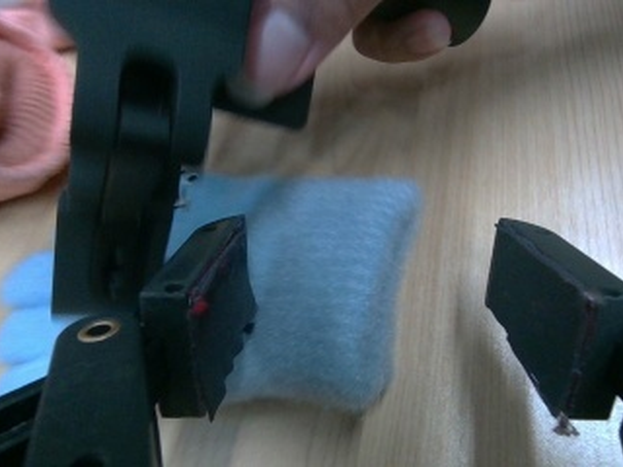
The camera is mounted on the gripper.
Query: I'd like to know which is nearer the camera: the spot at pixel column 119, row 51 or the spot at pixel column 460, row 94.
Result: The spot at pixel column 119, row 51
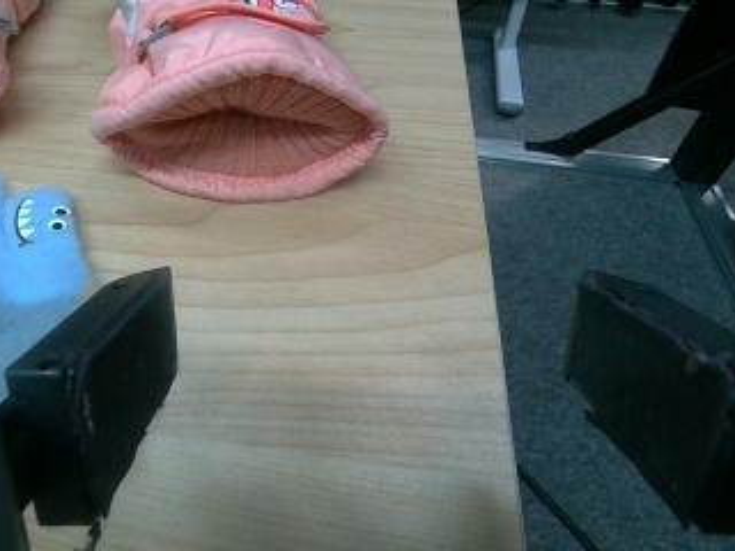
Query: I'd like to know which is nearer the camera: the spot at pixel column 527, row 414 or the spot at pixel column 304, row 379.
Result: The spot at pixel column 304, row 379
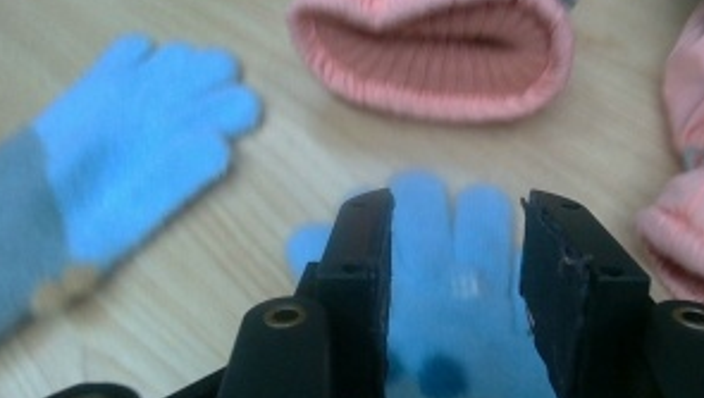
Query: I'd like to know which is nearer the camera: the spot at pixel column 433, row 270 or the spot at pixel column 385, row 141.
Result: The spot at pixel column 433, row 270
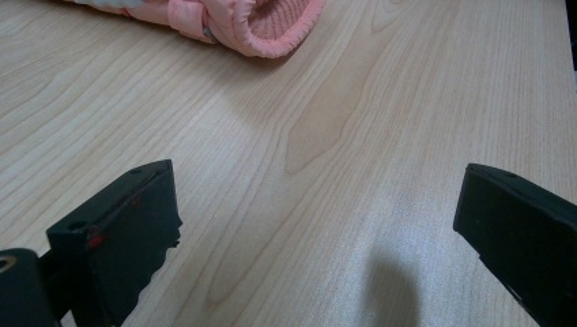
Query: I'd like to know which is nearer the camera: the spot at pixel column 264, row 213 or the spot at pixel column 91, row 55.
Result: The spot at pixel column 264, row 213
